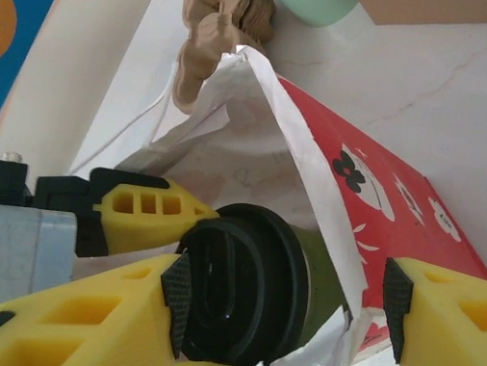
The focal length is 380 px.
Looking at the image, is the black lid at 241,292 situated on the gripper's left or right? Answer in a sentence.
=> In the photo, the black lid at 241,292 is found to the left of the gripper.
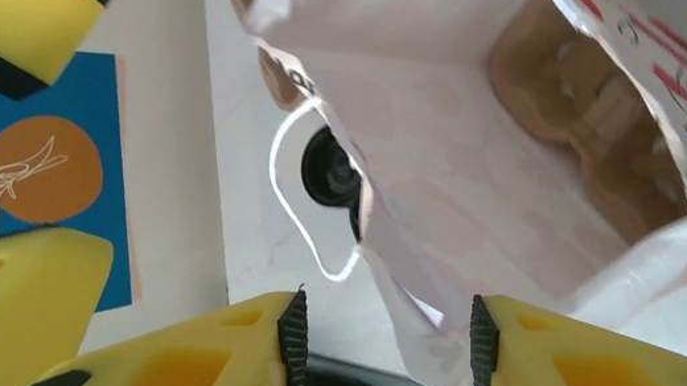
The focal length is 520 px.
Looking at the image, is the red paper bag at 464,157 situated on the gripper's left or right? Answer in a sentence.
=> In the photo, the red paper bag at 464,157 is found to the right of the gripper.
